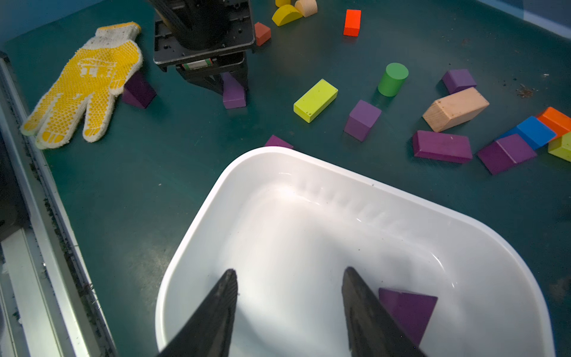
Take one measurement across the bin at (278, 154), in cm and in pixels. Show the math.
True size ≈ 24.8 cm
Edges: (175, 251), (516, 251)
Size in the image = 516 - 175 = 341 px
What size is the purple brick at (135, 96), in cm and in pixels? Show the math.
True size ≈ 4.0 cm
Edges: (129, 104), (147, 82)
Size in the image = sqrt((147 - 129)^2 + (104 - 82)^2) = 28 px
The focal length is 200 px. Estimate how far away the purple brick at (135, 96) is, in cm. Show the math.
Distance = focal length * true size / size in the image = 200 * 4.0 / 28 = 28.6 cm
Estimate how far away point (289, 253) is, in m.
0.207
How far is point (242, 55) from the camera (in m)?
0.218
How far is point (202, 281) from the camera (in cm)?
18.4
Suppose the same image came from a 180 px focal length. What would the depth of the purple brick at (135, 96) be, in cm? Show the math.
Distance = focal length * true size / size in the image = 180 * 4.0 / 28 = 25.7 cm
